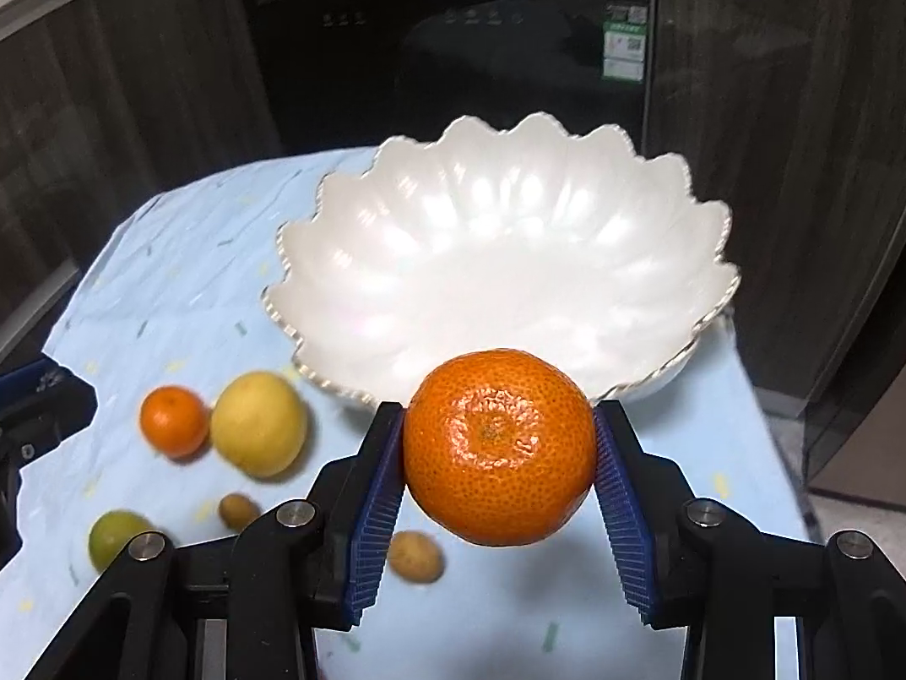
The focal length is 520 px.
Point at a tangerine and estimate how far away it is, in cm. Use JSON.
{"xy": [497, 433], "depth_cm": 9.8}
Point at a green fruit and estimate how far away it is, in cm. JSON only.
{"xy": [108, 536], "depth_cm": 18.6}
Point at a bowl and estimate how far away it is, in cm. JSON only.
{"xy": [549, 242], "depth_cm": 38.9}
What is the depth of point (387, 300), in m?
0.355
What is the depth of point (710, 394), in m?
0.279
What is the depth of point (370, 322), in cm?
33.7
